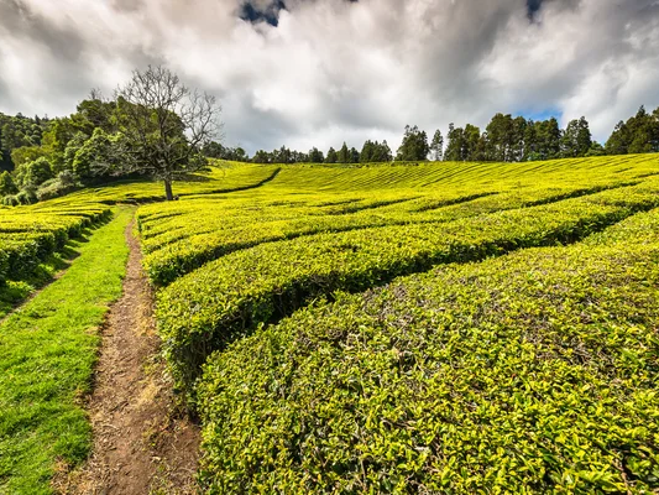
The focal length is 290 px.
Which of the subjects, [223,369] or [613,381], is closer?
[613,381]

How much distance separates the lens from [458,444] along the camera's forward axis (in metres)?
2.38

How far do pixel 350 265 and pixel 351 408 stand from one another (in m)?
3.46

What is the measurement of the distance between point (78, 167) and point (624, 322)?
7359 centimetres

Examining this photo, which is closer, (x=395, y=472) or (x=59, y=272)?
(x=395, y=472)

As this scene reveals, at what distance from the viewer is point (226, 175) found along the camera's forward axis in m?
71.3

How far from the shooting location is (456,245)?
300 inches

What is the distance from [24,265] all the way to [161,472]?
12.3 meters

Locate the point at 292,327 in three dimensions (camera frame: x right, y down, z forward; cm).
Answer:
(-59, 122, 441)

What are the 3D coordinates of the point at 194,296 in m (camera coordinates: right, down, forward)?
(-2.56, 0.92, 5.35)

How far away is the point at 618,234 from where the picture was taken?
26.4 ft

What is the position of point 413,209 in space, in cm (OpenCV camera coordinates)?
(470, -214, 1685)

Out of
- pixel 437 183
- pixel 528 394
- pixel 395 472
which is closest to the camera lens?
pixel 395 472

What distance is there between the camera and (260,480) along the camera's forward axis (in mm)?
2654

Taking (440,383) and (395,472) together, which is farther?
(440,383)

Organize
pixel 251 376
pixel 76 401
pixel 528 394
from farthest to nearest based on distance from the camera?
pixel 76 401, pixel 251 376, pixel 528 394

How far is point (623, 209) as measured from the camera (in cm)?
1176

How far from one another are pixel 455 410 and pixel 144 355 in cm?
719

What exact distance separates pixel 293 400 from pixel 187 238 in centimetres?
890

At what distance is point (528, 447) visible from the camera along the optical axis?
7.46 feet

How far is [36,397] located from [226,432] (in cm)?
501

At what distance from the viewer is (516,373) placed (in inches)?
118

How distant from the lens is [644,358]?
3059mm
